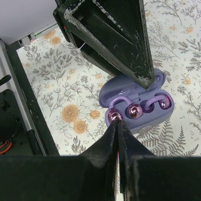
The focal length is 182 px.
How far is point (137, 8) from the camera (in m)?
0.14
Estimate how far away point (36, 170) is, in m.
0.03
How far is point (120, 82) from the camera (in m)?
0.15
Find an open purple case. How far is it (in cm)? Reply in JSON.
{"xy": [135, 101], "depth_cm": 15.7}
